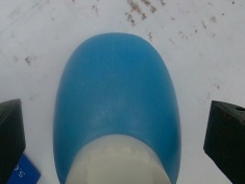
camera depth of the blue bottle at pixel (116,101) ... 8 cm.
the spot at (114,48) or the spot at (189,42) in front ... The spot at (114,48).
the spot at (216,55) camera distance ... 25 cm.
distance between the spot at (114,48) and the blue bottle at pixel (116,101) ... 2 cm.
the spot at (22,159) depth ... 25 cm.
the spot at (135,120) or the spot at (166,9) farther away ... The spot at (166,9).
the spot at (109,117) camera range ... 8 cm.
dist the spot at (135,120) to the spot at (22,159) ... 22 cm.
